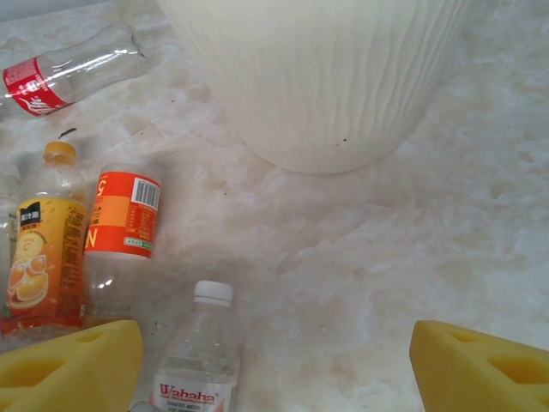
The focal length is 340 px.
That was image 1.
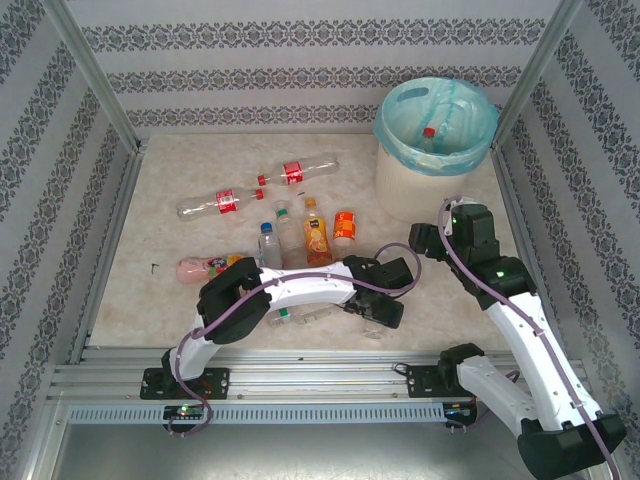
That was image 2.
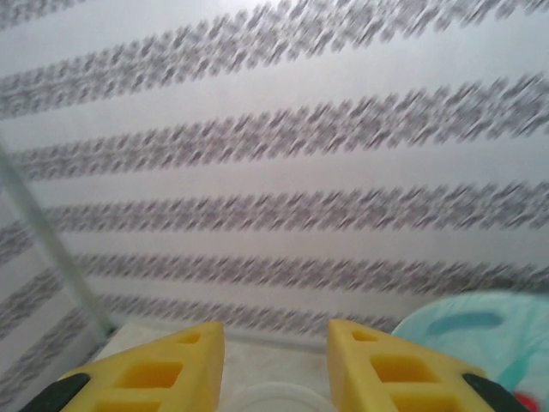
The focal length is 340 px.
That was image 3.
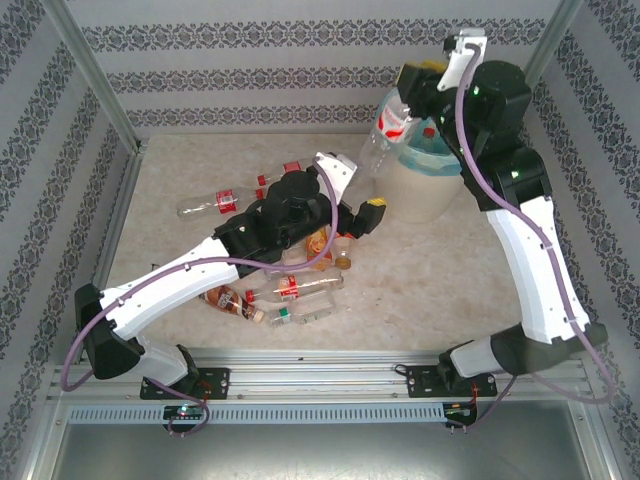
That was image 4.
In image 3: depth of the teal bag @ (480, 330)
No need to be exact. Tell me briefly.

Looks like 405 mm.

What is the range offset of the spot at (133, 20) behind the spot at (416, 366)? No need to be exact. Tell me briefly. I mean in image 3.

by 416 mm

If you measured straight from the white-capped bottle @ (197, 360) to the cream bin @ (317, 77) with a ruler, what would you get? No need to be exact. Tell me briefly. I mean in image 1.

Close to 238 mm.

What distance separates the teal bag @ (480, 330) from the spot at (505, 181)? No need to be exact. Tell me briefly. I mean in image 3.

Looks like 194 mm.

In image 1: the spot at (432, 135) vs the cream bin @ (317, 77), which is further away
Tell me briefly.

Farther: the spot at (432, 135)

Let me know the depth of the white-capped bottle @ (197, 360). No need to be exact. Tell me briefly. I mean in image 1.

Approximately 280 mm.

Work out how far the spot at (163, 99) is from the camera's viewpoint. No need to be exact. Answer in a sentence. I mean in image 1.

The camera is 424 mm from the spot at (163, 99).

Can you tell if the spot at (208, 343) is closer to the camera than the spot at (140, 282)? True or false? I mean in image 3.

True.

